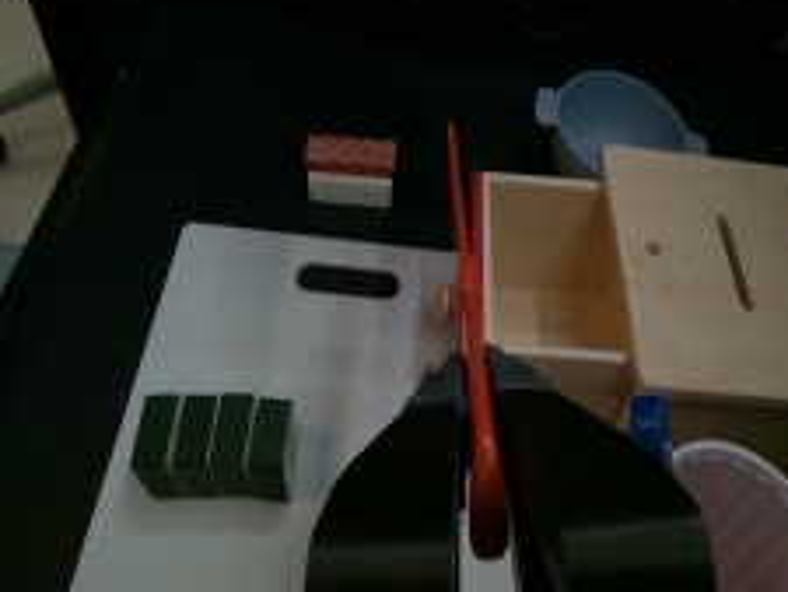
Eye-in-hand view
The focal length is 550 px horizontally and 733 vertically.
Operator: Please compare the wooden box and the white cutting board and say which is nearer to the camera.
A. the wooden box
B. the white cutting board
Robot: A. the wooden box
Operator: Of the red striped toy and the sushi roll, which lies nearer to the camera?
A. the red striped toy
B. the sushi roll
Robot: B. the sushi roll
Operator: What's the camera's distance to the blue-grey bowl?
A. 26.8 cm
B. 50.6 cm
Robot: B. 50.6 cm
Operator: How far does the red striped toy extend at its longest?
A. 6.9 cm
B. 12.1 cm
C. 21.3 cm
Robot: A. 6.9 cm
